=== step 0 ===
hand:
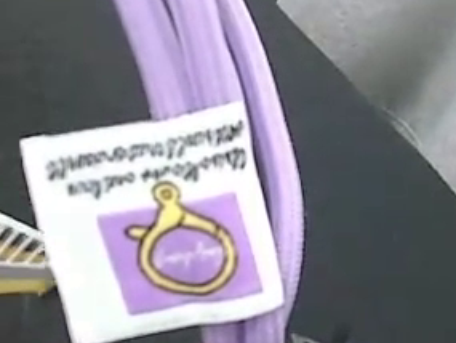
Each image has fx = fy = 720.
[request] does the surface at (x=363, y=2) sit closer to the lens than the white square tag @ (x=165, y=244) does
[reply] No
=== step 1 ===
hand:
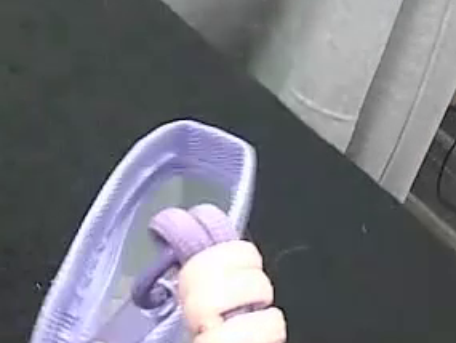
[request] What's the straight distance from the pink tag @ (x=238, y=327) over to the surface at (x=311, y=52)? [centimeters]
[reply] Approx. 50.3 cm
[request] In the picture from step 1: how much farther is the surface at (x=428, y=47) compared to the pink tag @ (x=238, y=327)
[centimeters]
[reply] Approx. 54.6 cm
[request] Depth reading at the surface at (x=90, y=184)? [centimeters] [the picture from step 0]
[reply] Approx. 10.0 cm
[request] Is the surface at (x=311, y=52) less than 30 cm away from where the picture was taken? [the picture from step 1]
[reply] No
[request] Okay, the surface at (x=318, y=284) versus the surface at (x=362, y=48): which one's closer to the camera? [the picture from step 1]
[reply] The surface at (x=318, y=284)
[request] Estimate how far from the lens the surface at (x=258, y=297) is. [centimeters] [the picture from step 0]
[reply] Approx. 10.3 cm
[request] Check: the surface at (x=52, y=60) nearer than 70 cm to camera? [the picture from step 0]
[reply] Yes
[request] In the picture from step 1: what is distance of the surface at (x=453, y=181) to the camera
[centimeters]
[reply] Approx. 145.4 cm
